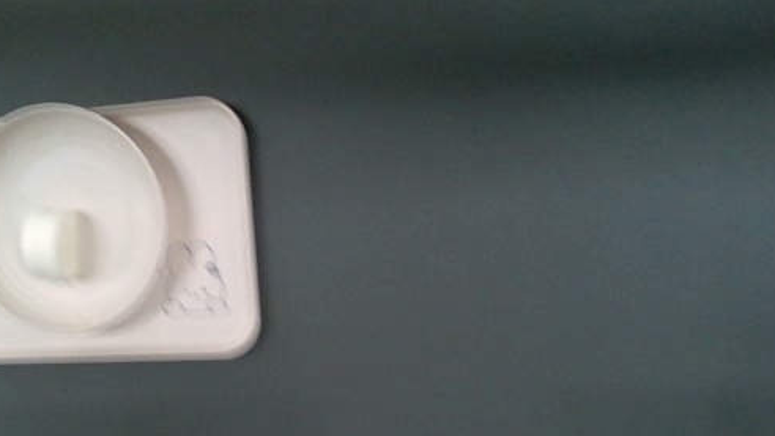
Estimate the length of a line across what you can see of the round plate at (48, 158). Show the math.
Physical span: about 20.2 cm
Opposite edges: (63, 104), (63, 329)
Apparent span = 329 - 104 = 225 px
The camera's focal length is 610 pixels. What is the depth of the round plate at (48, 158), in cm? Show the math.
Depth = focal length * physical span / apparent span = 610 * 20.2 / 225 = 54.8 cm
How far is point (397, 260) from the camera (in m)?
0.510
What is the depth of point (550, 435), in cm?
50.8
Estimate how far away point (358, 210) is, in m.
0.510
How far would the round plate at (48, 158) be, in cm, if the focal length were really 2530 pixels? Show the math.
Depth = focal length * physical span / apparent span = 2530 * 20.2 / 225 = 227.1 cm
